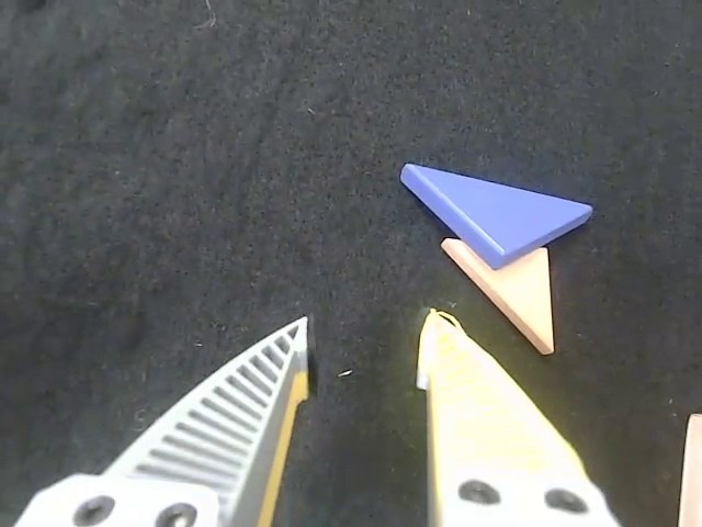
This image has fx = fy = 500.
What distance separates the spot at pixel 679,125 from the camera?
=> Approx. 18.9 centimetres.
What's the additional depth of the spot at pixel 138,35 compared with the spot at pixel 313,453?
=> Approx. 3.4 centimetres.
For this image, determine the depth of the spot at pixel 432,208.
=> Approx. 17.2 centimetres.
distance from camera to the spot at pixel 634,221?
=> Approx. 17.8 centimetres.
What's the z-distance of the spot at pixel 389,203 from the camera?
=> Approx. 17.5 centimetres.
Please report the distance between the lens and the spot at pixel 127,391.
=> Approx. 15.5 centimetres.
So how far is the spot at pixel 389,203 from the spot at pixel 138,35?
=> Approx. 11.3 centimetres.
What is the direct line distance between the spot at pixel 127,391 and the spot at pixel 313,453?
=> Approx. 6.0 centimetres.
